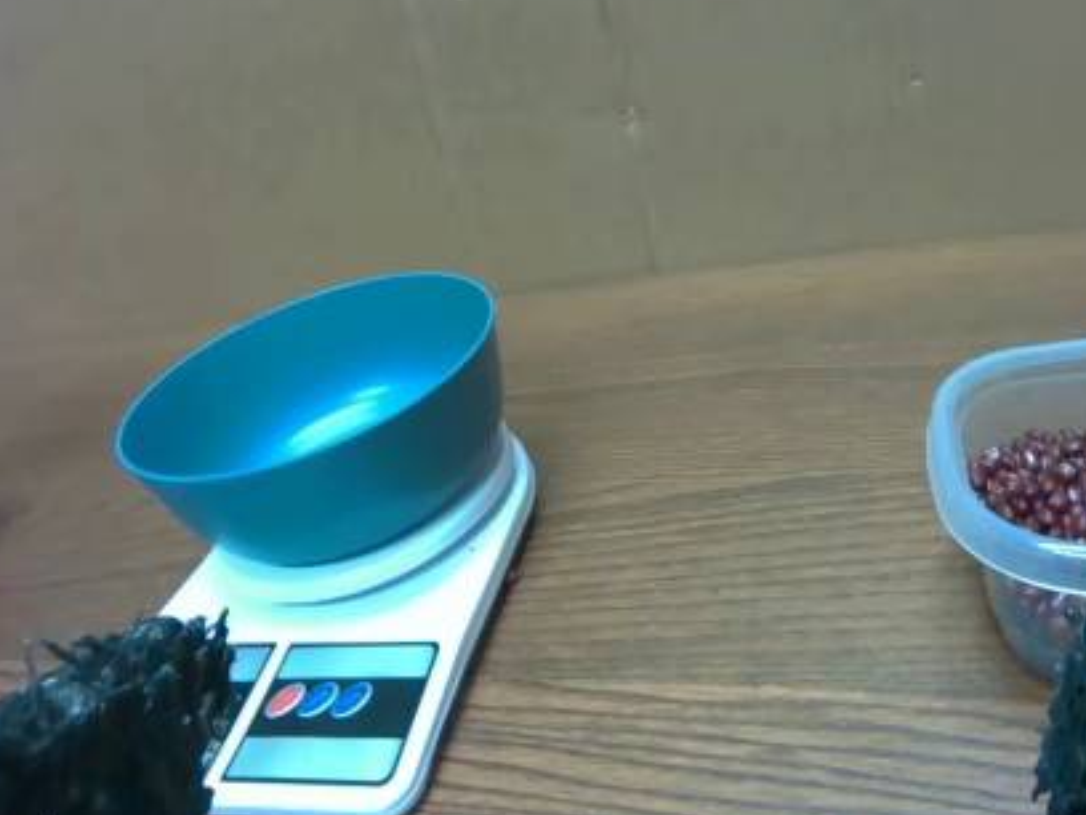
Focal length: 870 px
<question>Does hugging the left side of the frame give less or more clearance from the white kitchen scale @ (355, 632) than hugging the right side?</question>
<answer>Less</answer>
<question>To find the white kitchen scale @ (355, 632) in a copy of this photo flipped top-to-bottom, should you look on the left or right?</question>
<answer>Left</answer>
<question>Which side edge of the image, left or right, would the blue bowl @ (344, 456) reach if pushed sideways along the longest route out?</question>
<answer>Right</answer>
